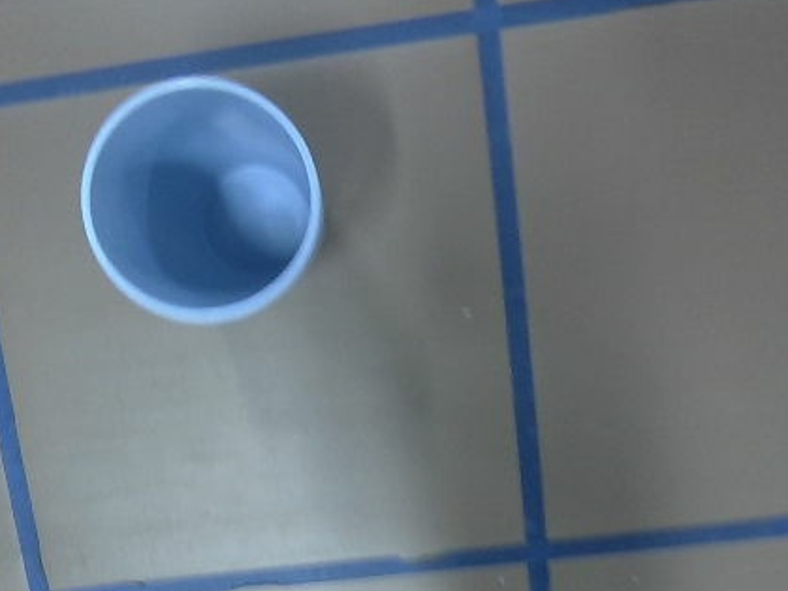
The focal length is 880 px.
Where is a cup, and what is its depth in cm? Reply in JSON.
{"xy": [200, 196], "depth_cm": 39.1}
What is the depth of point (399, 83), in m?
0.380
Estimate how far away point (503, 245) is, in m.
0.389
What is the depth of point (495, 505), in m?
0.409
